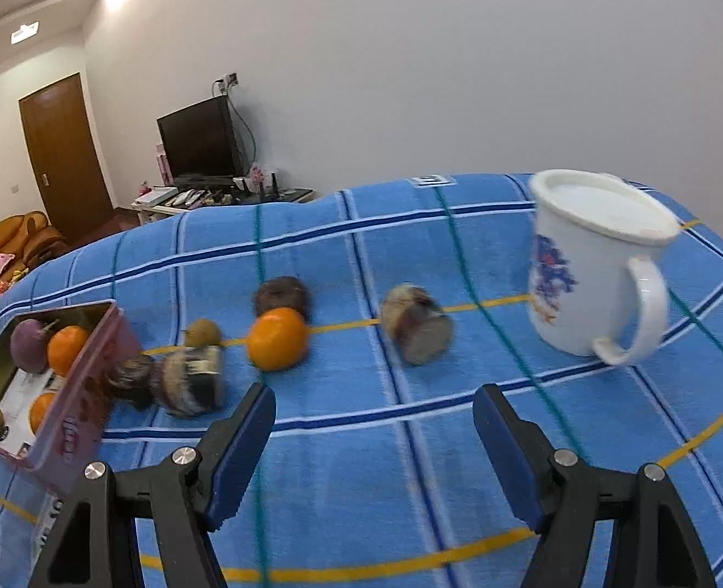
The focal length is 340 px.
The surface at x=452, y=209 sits 258 mm from the camera.
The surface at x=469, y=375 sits 184 mm from the camera.
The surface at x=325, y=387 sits 190 mm from the camera.
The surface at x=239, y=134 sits 1531 mm from the camera.
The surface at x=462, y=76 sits 902 mm from the camera.
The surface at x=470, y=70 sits 874 mm from the camera.
